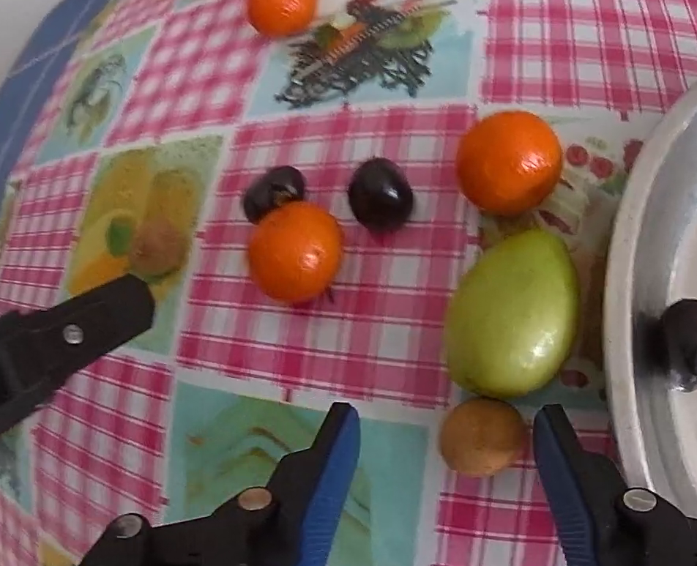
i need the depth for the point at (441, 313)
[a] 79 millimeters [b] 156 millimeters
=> b
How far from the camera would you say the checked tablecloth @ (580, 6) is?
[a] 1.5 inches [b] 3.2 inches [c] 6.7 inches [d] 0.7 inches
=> c
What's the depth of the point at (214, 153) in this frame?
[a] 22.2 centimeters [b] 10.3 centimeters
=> a
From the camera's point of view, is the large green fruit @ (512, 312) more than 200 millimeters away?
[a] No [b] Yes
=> a
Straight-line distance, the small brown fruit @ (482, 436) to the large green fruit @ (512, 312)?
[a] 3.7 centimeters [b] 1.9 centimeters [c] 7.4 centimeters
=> a
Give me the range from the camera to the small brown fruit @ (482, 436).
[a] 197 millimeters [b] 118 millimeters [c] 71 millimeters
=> b
